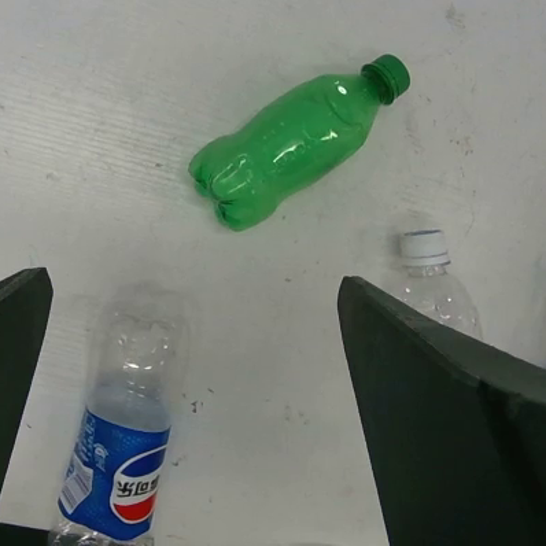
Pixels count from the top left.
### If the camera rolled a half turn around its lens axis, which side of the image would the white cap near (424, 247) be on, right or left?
left

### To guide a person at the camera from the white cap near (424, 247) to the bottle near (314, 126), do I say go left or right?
left

